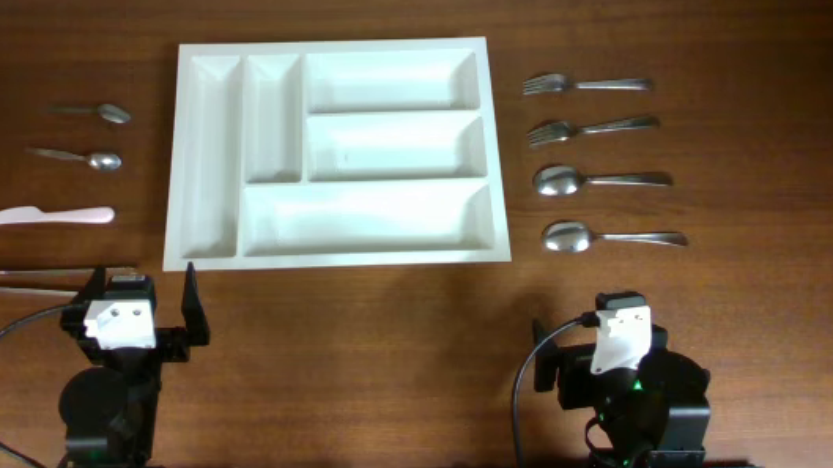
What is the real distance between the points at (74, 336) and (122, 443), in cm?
16.2
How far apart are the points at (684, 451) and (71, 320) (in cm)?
58.1
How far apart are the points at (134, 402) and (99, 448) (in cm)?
5.2
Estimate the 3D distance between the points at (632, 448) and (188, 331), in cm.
44.5
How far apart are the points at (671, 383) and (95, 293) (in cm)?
57.9
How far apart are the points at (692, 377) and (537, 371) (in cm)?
17.1
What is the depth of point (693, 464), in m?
0.623
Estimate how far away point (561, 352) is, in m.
0.741
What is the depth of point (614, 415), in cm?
68.8
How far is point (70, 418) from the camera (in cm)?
59.9
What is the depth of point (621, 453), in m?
0.668
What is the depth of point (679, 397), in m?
0.599
